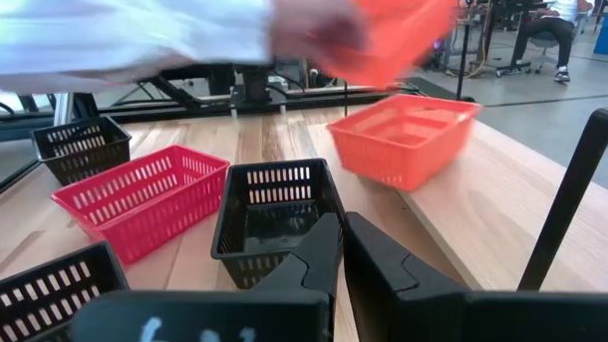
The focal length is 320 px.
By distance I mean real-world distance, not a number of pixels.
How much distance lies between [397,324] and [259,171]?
1.133 feet

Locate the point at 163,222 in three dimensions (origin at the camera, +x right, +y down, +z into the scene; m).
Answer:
(-0.151, 0.056, 0.348)

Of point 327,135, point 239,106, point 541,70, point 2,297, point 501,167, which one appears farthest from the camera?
point 541,70

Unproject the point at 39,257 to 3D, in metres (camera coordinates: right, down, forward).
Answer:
(-0.284, 0.093, 0.346)

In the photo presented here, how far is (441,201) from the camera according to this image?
0.347 m

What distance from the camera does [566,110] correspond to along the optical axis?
2694mm

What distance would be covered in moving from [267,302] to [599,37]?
212.54 inches

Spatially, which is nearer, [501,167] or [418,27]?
[418,27]

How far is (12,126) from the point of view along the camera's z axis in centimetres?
72.4

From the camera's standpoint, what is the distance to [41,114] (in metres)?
0.757

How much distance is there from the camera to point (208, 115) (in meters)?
0.780

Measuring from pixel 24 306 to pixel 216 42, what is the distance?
0.805 feet

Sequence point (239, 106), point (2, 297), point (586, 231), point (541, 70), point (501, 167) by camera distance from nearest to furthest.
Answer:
1. point (2, 297)
2. point (586, 231)
3. point (501, 167)
4. point (239, 106)
5. point (541, 70)

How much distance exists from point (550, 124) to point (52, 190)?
3.073 metres

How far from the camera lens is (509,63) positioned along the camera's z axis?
3536 millimetres

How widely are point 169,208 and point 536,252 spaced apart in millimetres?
325

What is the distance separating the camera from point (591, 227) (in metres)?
0.310

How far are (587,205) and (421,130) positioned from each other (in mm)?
244

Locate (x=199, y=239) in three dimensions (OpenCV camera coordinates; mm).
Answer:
(-117, 77, 363)

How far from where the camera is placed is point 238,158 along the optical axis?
55.9 centimetres

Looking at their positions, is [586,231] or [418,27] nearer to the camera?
[418,27]

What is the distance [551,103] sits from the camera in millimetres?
2874

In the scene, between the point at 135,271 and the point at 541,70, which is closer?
the point at 135,271
